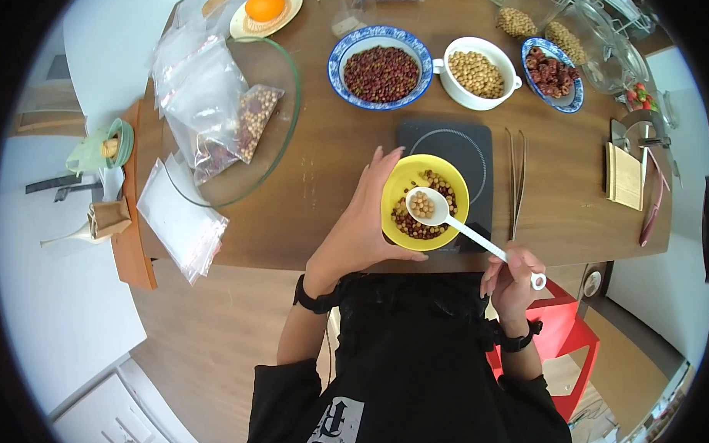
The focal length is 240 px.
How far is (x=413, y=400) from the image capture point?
337 mm

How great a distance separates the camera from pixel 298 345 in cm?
32.5

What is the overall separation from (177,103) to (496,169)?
53.0 centimetres

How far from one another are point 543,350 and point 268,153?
1.180 meters

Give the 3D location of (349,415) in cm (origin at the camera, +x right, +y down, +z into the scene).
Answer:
(-0.8, 22.3, 20.6)

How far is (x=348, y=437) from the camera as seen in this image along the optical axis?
0.179 metres

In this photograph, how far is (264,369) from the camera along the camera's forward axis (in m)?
0.311

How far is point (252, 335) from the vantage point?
1.211 metres

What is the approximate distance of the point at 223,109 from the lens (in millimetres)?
301

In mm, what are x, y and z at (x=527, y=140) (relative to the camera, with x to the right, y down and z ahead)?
(279, -134, 294)

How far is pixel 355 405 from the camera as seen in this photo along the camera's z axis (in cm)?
22.0

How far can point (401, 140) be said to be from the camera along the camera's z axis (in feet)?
1.076

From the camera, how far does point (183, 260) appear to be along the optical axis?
1.227ft

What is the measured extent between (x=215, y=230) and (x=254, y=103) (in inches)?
8.99

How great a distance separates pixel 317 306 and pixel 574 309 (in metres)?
1.009

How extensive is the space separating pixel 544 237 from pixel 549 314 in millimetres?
597

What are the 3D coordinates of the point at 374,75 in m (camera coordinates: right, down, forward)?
(0.026, -0.199, 0.278)

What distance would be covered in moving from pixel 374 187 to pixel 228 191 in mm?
255
